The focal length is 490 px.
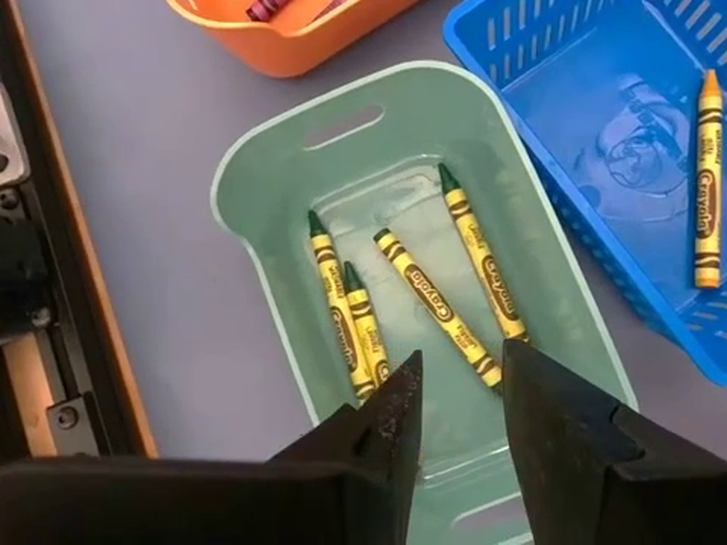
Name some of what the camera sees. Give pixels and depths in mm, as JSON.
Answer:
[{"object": "pale green tray", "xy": [256, 167], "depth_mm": 183}]

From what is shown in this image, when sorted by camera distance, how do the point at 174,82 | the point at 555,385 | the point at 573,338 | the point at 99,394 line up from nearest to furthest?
the point at 555,385 → the point at 573,338 → the point at 99,394 → the point at 174,82

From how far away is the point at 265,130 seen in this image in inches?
6.76

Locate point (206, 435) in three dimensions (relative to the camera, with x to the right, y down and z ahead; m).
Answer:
(-0.070, 0.074, 0.227)

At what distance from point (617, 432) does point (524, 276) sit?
133 mm

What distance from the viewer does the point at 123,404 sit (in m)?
0.230

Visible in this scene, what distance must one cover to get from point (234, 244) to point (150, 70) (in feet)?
0.327

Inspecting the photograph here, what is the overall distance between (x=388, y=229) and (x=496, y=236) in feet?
0.153

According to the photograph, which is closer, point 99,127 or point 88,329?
point 88,329

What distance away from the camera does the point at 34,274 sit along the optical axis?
0.717ft

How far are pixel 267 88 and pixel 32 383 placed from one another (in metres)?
0.174

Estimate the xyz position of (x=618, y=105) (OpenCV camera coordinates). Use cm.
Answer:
(11.1, -7.3, 20.5)

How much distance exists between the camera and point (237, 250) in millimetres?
234

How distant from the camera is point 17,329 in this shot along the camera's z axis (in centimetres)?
21.9

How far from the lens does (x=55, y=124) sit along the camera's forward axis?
258 mm

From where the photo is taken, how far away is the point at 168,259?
240mm

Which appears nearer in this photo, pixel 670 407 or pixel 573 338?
pixel 573 338

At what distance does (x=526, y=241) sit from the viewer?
0.573ft
